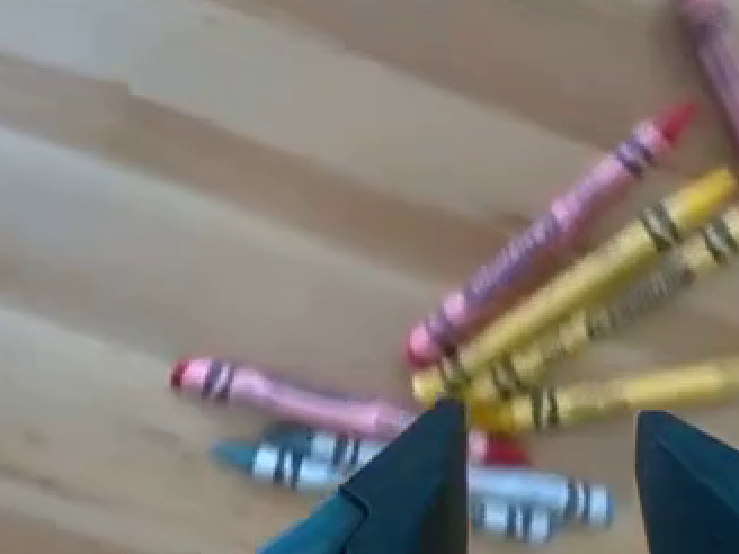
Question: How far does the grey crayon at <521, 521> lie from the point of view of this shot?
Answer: Around 187 millimetres.

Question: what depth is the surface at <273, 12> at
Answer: Around 179 millimetres.

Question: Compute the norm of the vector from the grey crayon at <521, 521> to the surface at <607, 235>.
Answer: Around 78 millimetres.

